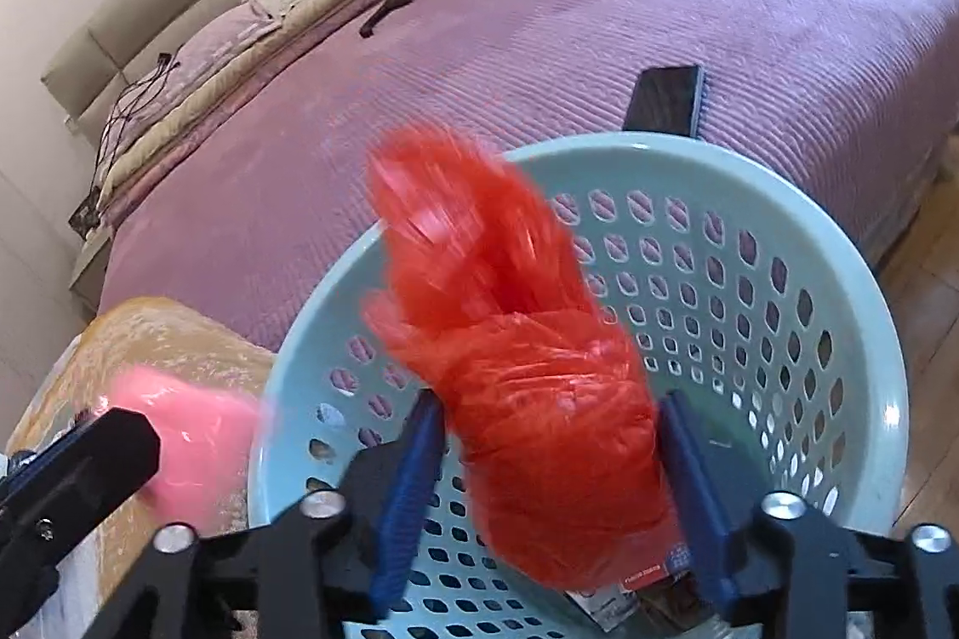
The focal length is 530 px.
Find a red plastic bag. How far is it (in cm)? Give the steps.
Pixel: (488, 307)
Edges: (439, 395), (598, 311)
Span in the image = sqrt((598 - 439)^2 + (395 - 311)^2) = 180 px
Actual span: about 4.3 cm
Distance from the camera = focal length * actual span / span in the image = 530 * 4.3 / 180 = 12.7 cm
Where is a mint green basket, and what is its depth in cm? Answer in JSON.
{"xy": [752, 307], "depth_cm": 24.6}
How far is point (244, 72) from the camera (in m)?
1.21
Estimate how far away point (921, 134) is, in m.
0.59
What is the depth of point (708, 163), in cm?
21.1
